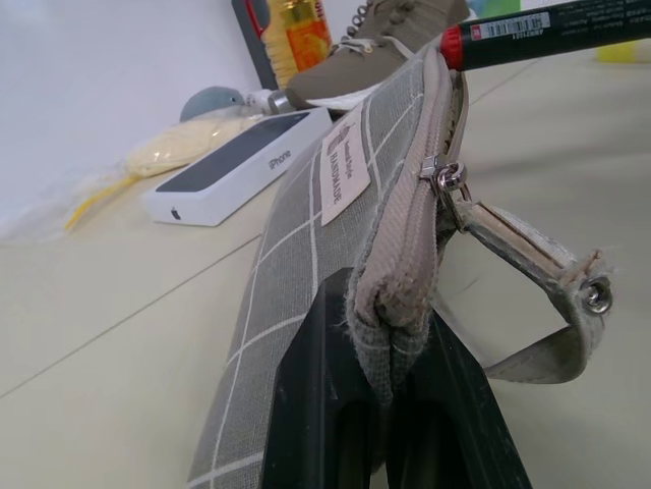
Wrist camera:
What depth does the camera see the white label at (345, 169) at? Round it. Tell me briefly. I'd say 0.14m.
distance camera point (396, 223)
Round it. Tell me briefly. About 0.07m from the camera.
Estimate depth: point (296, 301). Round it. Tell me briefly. Somewhere near 0.12m.
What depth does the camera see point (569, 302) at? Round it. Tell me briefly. Roughly 0.07m.
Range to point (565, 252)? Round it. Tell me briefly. 0.07m from the camera.
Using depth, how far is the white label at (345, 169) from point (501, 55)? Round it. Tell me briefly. It's about 0.08m.
